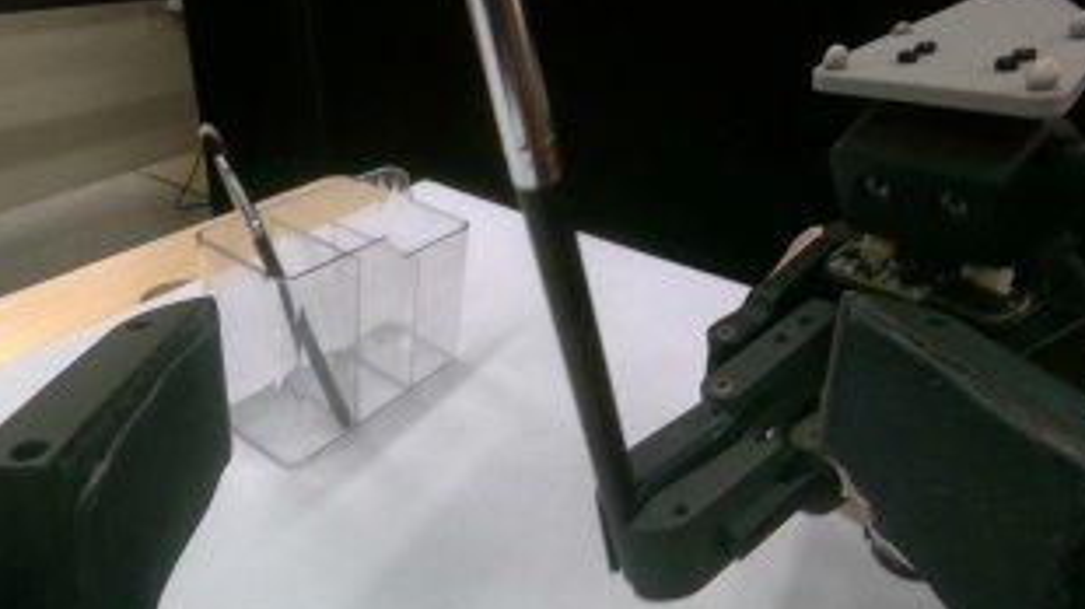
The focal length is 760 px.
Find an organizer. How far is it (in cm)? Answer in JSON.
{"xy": [372, 250], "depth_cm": 33.6}
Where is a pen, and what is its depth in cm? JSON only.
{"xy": [243, 204], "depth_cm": 33.8}
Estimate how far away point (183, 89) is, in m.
1.72
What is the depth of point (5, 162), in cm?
144.8
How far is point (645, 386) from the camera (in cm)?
42.8
